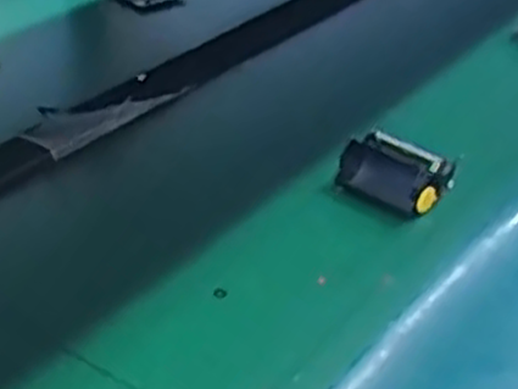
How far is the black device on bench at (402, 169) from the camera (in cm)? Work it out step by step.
Edge pixels: (342, 151), (443, 194)
Physical size ≈ 8.1 cm
Size in the image = √((443 - 342)² + (194 - 151)²) = 110 px
Focal length ≈ 870 px
Depth = focal length × physical size / size in the image = 870 × 8.1 / 110 = 64.1 cm
